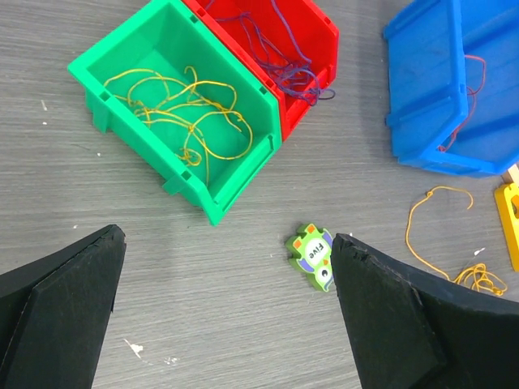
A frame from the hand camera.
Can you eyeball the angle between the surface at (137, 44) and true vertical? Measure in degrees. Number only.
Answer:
0
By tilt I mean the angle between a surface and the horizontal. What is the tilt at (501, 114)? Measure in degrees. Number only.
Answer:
90
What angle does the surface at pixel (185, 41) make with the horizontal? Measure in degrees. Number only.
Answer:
88
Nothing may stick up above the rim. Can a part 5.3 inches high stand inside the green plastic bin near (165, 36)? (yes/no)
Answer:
no
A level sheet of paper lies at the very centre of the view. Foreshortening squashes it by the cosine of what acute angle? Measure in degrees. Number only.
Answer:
27
